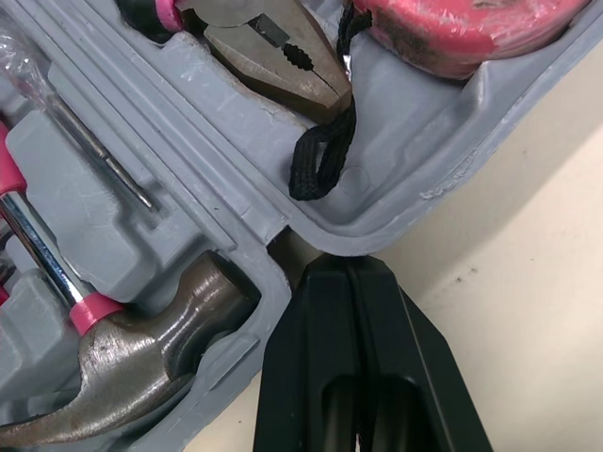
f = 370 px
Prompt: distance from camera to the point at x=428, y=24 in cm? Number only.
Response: 9.0

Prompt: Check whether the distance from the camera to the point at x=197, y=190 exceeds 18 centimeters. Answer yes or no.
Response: no

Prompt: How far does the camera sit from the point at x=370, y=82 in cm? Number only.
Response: 10.3

